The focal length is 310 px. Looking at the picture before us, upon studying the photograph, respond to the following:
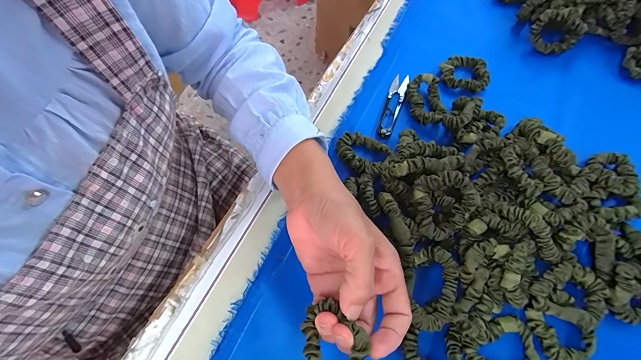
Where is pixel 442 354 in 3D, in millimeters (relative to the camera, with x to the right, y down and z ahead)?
(116, 165, 291)

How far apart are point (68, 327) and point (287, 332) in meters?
0.23

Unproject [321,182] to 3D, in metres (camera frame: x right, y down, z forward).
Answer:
(0.001, 0.002, 0.251)

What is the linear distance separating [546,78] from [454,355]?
0.41 meters

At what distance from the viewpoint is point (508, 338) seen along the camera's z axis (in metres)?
0.29

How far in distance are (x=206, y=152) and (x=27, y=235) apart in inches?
10.11

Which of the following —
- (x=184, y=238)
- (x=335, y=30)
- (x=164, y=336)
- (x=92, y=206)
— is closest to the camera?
(x=92, y=206)

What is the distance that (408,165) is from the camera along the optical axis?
0.31 m

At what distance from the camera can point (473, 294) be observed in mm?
287

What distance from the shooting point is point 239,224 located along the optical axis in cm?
32.7

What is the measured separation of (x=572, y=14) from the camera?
1.331 ft

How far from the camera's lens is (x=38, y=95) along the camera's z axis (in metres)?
0.18

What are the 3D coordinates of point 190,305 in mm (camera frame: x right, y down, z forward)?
(-125, 121, 296)

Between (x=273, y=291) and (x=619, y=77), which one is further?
(x=619, y=77)

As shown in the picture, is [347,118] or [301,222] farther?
[347,118]

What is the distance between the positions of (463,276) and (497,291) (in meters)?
0.04

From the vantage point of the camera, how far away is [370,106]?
402 mm

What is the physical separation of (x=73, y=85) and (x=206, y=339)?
23.0 cm

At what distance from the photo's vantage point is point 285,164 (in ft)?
0.92

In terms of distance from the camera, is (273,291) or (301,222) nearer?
(301,222)

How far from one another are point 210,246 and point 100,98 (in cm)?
17.3

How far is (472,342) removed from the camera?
28.9 centimetres

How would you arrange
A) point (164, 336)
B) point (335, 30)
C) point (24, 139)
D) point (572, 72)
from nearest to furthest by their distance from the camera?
1. point (24, 139)
2. point (164, 336)
3. point (572, 72)
4. point (335, 30)
